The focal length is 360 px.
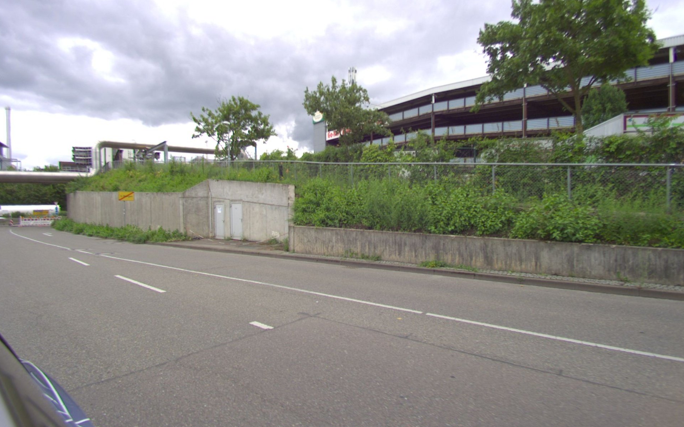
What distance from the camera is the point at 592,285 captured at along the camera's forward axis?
23.1ft

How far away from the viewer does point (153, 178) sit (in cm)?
2732

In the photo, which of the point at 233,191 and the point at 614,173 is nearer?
the point at 614,173

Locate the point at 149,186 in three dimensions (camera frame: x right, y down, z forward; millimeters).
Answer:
(-13065, -1763, 23989)

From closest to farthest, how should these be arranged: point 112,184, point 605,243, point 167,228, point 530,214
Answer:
1. point 605,243
2. point 530,214
3. point 167,228
4. point 112,184

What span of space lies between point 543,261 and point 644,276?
1734mm

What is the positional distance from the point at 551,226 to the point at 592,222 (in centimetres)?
80

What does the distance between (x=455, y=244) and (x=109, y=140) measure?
147 ft

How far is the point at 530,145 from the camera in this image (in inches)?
479

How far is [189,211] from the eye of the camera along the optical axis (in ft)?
65.0

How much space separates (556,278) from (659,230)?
2193 millimetres

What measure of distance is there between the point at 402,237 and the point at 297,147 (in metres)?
16.5

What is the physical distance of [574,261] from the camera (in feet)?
25.3

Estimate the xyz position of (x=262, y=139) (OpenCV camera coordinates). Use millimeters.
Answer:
(-6803, -6168, 30273)

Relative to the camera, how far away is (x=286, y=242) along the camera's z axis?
607 inches

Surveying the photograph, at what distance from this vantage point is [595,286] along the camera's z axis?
23.1 feet

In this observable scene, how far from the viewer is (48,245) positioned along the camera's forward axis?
17266 mm

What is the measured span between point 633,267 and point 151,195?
77.9 feet

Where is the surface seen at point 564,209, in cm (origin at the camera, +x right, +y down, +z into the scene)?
(533, -10, 865)

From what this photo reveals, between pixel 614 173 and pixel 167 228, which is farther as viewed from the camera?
pixel 167 228

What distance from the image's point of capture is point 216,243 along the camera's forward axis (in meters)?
16.3

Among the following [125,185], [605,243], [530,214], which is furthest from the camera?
[125,185]

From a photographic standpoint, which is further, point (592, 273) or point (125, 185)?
point (125, 185)
